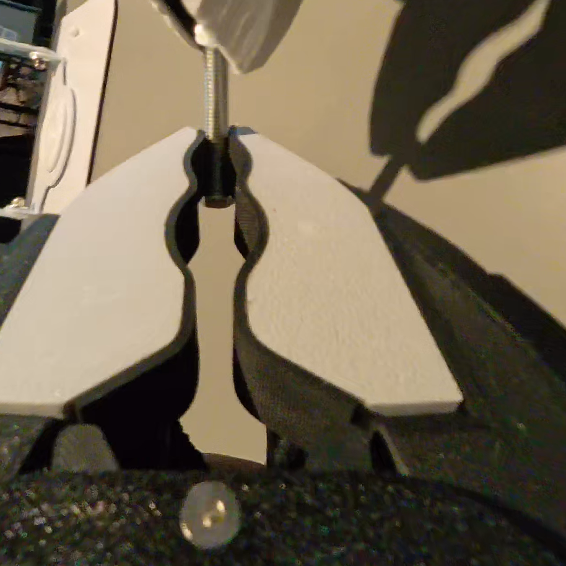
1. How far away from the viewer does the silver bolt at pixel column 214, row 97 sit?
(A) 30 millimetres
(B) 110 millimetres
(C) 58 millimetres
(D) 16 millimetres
B
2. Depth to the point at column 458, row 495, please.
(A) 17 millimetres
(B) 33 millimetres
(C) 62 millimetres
C
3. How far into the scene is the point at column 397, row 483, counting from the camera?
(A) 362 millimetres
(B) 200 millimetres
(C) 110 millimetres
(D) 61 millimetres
D
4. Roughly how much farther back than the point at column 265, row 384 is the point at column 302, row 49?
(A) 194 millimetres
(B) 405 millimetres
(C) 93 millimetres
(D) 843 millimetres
C
